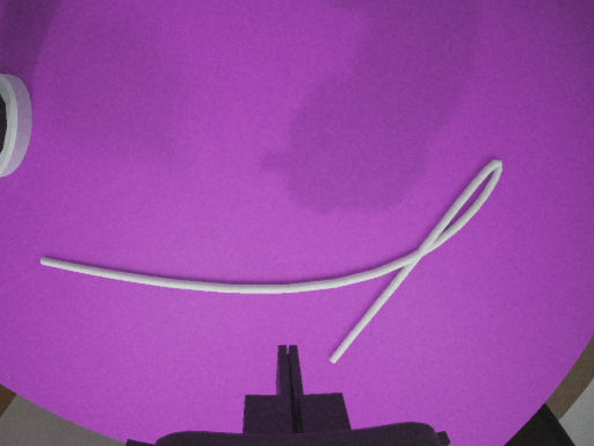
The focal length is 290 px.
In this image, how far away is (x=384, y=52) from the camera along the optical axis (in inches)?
6.40

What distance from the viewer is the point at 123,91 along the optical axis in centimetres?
15.2

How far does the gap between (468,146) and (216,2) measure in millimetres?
200

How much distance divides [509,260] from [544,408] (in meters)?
1.225

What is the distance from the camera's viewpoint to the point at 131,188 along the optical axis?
172 millimetres

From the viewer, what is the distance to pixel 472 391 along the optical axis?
0.281m

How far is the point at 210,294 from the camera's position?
201 mm

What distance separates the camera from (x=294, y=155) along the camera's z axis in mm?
178

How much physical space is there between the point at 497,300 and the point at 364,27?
26.5cm

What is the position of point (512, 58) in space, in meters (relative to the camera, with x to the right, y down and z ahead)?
(0.181, -0.138, 0.167)

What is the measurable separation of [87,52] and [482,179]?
0.300 m

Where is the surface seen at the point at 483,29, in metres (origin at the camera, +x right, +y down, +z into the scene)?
(0.149, -0.153, 0.159)

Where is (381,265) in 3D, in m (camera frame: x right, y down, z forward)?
(0.063, 0.031, 0.207)

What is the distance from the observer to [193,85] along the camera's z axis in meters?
0.158

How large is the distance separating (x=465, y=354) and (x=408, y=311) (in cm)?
11.5

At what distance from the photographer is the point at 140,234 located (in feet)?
0.598

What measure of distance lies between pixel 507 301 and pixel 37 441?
29.69 inches

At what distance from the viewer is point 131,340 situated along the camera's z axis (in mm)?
209
